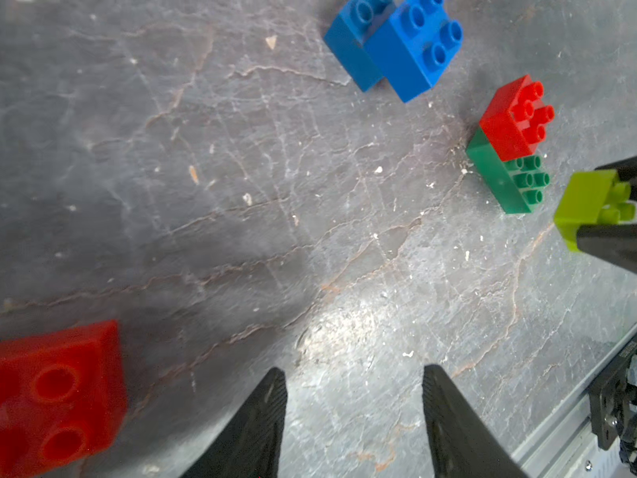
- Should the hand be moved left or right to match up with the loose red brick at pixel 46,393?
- left
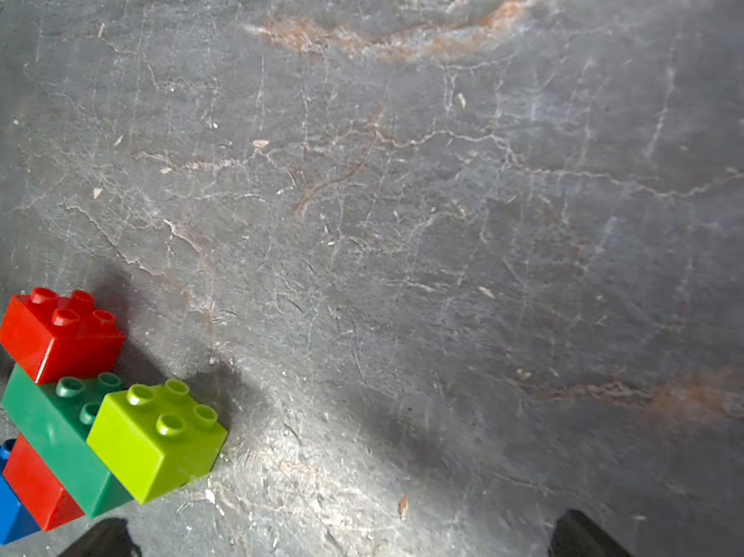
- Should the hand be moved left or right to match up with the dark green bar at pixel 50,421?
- left
